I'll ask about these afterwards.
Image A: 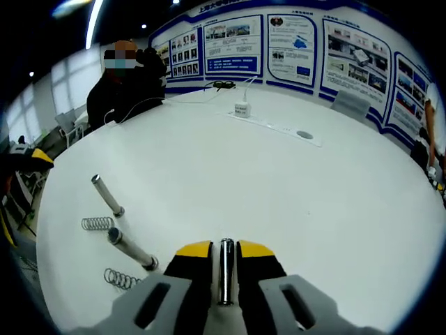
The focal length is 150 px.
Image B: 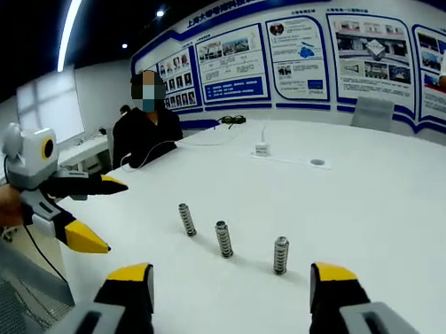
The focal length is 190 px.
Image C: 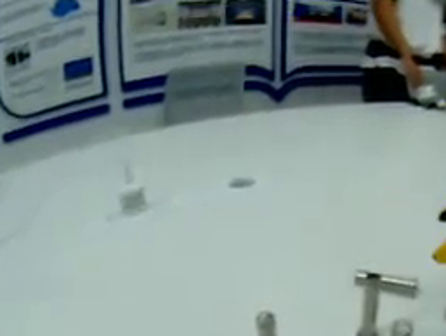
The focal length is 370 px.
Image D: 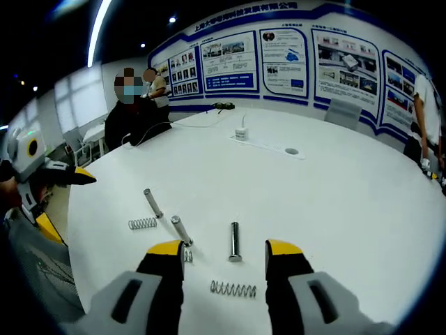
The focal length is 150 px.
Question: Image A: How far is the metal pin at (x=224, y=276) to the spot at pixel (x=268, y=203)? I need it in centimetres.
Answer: 9.3

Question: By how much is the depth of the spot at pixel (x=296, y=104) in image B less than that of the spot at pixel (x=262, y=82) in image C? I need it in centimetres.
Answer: 35.0

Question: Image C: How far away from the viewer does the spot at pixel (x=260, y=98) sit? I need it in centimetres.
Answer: 243.4

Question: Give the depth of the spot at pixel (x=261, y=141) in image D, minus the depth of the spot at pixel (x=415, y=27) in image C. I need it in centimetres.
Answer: -99.5

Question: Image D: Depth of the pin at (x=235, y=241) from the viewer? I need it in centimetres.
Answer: 17.8

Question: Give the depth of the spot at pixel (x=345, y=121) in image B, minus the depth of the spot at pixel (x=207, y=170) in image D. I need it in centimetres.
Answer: 139.6

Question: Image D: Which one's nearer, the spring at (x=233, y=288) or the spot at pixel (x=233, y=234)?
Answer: spring at (x=233, y=288)

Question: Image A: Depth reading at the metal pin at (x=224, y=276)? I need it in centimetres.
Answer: 9.0

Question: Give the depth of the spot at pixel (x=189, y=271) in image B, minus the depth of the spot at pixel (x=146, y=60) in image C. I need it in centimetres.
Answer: -190.6

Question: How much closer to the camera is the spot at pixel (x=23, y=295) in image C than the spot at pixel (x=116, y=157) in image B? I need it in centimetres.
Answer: 38.0

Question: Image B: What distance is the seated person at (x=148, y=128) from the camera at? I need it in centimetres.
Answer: 72.4

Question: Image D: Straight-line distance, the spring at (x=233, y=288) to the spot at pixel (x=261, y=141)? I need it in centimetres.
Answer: 42.8

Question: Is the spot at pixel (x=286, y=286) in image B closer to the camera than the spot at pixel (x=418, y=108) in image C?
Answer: yes

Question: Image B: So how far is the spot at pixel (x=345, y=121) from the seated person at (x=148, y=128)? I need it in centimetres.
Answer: 200.3

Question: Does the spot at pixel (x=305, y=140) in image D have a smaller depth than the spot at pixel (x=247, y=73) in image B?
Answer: yes

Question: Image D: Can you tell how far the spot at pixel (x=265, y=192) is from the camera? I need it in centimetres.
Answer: 26.8

